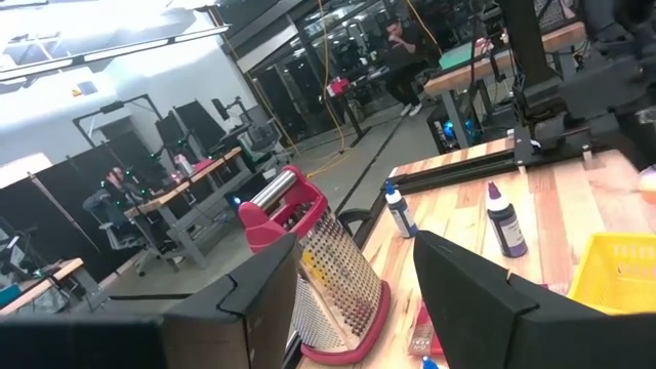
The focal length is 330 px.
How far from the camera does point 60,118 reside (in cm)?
408.9

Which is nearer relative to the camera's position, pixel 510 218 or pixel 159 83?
pixel 510 218

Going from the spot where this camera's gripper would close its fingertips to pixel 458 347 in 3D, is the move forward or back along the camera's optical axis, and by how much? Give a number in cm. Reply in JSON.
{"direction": "back", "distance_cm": 3.1}

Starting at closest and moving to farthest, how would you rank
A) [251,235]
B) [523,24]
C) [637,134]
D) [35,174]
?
[637,134] → [251,235] → [523,24] → [35,174]

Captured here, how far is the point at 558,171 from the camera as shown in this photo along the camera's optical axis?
61.4cm

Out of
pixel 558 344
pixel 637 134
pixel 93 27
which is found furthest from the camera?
pixel 93 27

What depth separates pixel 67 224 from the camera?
3873mm

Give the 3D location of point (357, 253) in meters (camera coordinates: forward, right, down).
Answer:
(0.484, 0.039, 0.096)

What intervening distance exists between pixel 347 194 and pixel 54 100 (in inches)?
151.51

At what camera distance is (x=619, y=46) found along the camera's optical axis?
0.896 ft

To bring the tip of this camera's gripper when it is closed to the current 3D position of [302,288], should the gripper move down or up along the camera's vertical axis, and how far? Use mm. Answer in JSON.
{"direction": "down", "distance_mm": 108}

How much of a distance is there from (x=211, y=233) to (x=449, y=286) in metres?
4.360

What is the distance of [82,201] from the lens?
3.998 meters

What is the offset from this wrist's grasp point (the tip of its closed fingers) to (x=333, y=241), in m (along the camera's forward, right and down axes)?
(0.339, -0.006, 0.053)

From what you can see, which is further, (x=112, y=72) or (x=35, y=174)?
(x=112, y=72)

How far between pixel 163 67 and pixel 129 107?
2.928 feet

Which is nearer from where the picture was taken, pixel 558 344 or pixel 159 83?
pixel 558 344

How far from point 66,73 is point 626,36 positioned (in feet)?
17.950

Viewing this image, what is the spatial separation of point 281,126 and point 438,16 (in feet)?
9.220

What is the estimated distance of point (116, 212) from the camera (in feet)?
12.861

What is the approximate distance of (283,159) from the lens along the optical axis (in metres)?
5.288

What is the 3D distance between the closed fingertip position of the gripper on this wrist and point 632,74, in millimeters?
272

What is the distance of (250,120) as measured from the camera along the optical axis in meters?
5.235

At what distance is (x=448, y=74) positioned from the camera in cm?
202.7

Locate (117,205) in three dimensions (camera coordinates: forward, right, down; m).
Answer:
(3.852, -2.489, 0.207)

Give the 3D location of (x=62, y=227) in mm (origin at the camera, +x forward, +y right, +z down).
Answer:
(3838, -3135, 458)

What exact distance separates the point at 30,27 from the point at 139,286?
3.377 meters
